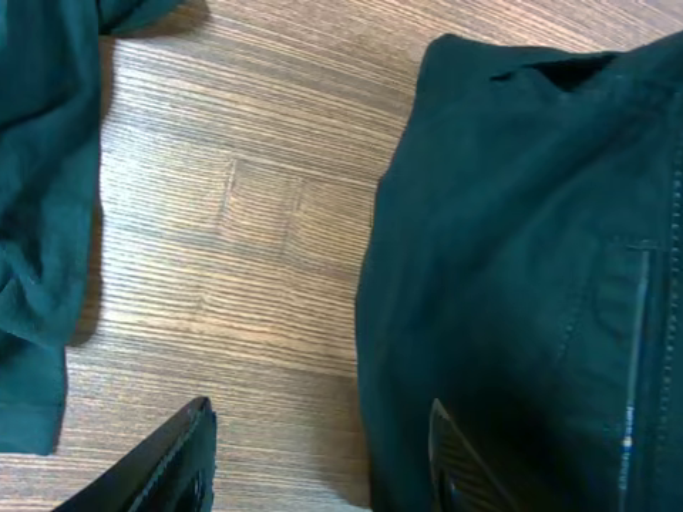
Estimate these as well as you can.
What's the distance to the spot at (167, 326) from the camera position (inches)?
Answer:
That's 9.1 inches.
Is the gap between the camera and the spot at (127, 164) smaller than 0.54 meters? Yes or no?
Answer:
yes
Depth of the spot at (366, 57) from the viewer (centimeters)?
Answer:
About 26.3 centimeters from the camera.
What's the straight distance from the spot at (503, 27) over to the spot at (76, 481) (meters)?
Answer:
About 0.348 meters apart.
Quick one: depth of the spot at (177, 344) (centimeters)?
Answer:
The camera is 23.2 centimeters from the spot at (177, 344).
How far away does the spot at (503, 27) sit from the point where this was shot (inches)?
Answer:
Estimated at 11.4 inches.
